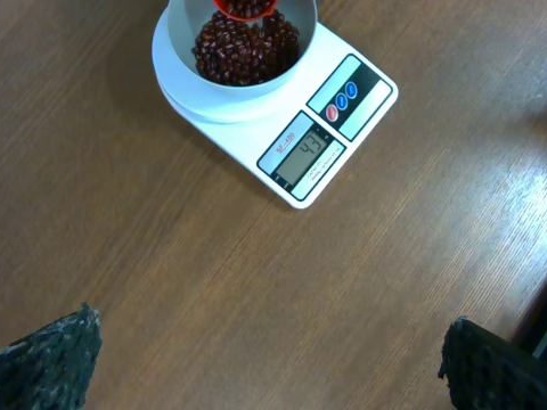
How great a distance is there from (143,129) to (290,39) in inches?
6.60

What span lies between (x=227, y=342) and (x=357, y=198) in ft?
0.589

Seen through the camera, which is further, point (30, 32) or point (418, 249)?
point (30, 32)

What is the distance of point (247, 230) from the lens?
1.154 ft

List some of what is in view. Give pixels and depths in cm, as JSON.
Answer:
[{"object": "scale", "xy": [323, 137], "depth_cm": 34.4}]

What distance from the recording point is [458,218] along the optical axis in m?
0.345

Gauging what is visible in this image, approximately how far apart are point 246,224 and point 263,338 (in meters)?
0.105

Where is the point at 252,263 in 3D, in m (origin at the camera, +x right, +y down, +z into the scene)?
(-0.020, 0.055, 0.347)

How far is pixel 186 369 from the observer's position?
1.100 feet

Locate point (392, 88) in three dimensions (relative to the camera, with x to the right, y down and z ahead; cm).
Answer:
(11.3, -11.1, 35.0)

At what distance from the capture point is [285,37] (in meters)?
0.329

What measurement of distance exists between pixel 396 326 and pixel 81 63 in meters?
0.408

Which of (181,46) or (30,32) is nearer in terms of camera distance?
(181,46)

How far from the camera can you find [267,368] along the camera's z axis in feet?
1.091

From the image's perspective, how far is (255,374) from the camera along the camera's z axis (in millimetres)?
332

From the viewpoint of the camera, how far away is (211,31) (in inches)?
13.04

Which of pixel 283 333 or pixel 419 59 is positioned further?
pixel 419 59

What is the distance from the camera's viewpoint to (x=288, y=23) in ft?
1.091
